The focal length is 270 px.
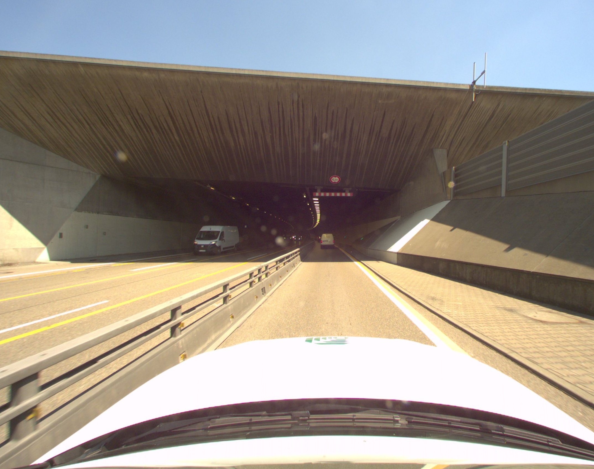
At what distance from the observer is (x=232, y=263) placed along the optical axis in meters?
16.1

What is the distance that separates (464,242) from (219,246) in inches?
723

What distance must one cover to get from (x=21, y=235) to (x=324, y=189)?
1815 cm

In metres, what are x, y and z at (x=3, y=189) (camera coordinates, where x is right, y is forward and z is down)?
(-16.20, 16.70, -2.49)

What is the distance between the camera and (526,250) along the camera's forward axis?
670 centimetres

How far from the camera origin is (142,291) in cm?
833

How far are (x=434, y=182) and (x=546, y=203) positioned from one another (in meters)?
8.41

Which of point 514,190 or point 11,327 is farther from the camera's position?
point 514,190

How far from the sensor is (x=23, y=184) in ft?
57.0

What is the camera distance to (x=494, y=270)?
7.23 m

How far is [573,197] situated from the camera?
6.87 meters

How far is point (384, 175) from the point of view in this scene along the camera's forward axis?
18.1m

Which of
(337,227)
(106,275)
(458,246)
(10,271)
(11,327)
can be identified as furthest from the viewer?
(337,227)

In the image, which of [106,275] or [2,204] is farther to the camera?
[2,204]

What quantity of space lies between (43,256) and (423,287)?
66.2 ft

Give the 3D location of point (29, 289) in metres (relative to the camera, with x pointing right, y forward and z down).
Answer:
(-8.17, 9.15, 1.67)

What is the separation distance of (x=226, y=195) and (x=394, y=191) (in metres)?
15.4

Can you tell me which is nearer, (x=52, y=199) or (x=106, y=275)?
(x=106, y=275)

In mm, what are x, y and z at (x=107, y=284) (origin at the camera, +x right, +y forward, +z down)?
(-6134, 9466, 1641)

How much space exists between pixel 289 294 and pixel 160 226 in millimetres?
23928

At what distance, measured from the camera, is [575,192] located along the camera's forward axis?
6968 mm

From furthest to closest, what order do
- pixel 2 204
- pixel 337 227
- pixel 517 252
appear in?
pixel 337 227 > pixel 2 204 > pixel 517 252

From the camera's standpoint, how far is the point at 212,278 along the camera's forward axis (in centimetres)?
1043
